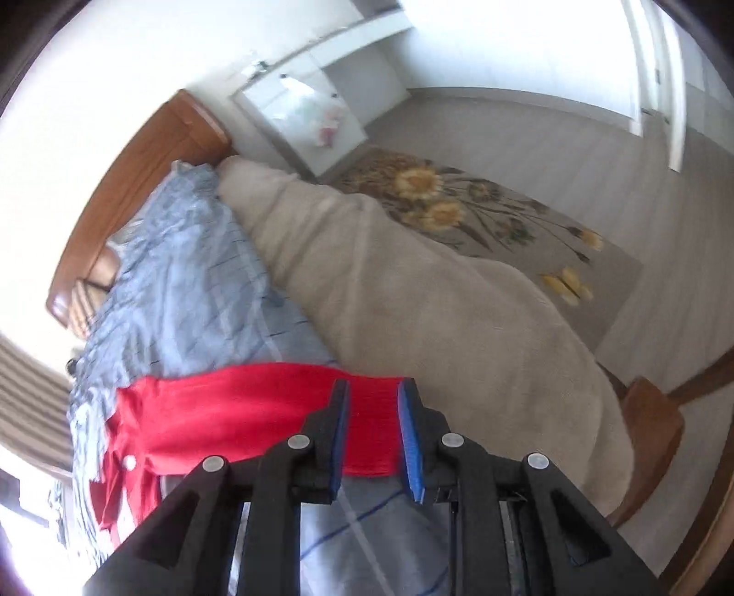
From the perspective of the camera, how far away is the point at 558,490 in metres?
0.051

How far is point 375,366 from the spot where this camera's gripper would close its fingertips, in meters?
0.069

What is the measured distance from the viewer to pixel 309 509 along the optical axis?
12.7 centimetres

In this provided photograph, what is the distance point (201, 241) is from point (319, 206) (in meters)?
0.278

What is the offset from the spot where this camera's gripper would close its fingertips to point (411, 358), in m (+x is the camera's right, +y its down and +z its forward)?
(0.027, -0.007, 0.063)

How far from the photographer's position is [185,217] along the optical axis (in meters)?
0.809

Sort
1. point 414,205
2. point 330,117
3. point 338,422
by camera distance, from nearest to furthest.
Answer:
point 338,422
point 414,205
point 330,117

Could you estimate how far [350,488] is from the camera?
12.9 centimetres

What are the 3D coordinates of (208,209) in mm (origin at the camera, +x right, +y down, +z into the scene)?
(-451, -296, 655)

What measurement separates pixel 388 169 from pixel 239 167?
0.734 m

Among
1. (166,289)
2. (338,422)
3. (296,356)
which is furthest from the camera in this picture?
(166,289)

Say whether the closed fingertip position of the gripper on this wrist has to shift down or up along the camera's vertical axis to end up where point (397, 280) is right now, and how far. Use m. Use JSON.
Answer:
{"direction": "up", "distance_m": 0.066}

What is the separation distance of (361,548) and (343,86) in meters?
2.282

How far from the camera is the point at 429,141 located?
1.300 metres

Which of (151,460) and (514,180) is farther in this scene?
(514,180)

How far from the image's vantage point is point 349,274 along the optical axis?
266 millimetres

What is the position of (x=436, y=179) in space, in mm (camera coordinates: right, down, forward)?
(285, -586, 1098)

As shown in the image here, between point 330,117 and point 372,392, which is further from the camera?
point 330,117

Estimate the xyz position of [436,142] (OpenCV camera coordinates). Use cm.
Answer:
(34.6, -91.2, 126.3)

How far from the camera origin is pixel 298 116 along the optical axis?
1155mm

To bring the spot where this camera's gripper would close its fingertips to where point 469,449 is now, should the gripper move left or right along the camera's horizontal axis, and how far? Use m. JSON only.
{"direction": "right", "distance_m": 0.028}

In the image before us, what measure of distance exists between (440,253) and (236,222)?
1.367 ft

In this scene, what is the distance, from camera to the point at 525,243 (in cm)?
75.7

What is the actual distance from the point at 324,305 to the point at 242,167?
1.051 meters

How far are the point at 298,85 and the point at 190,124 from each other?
69.4 cm

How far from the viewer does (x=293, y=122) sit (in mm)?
1164

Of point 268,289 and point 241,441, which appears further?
point 268,289
